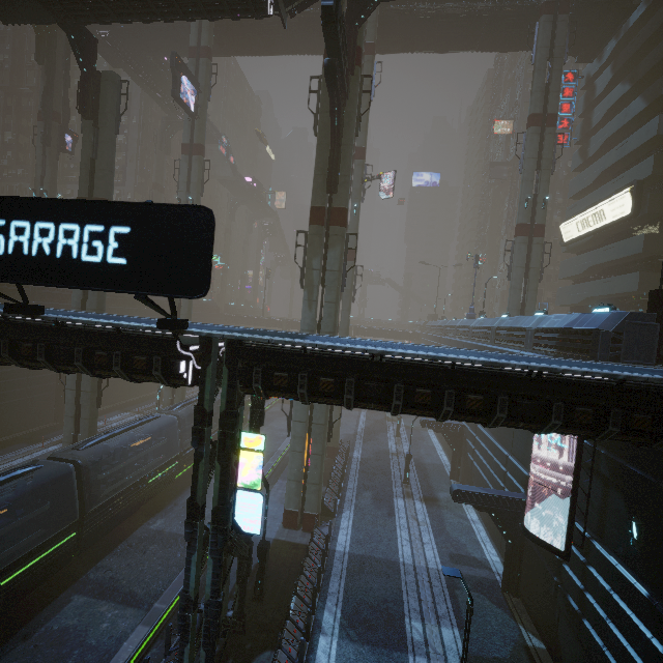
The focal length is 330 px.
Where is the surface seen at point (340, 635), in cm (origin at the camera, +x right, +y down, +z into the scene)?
(36, 1237, 1349)

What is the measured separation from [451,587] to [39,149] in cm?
5051

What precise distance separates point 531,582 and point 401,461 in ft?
52.4

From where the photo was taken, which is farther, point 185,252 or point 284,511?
point 284,511

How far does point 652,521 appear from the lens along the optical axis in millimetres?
9539

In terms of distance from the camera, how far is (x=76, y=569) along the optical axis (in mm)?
16906

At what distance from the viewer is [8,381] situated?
28766 mm

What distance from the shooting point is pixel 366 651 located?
42.5 ft

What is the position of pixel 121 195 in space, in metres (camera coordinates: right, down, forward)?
(-34.15, -22.18, 53.97)

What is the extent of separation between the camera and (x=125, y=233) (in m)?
7.47

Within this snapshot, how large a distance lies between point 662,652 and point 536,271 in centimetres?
2469

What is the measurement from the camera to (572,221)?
34375 millimetres

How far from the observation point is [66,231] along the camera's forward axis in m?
7.68

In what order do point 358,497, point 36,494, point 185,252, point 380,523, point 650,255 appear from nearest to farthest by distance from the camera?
point 185,252, point 36,494, point 380,523, point 358,497, point 650,255

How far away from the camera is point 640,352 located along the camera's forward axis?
12.6 metres

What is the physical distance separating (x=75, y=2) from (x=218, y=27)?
2132 centimetres

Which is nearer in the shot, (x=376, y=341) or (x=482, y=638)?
(x=376, y=341)

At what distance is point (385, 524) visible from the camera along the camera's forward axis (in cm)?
2125

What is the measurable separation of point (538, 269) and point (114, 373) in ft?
99.3

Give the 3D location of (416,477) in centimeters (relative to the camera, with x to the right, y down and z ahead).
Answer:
(733, 1248, 2842)

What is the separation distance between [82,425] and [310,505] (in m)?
16.0

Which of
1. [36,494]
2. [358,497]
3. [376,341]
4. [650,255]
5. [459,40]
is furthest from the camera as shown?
[459,40]

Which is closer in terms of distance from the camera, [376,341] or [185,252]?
[185,252]
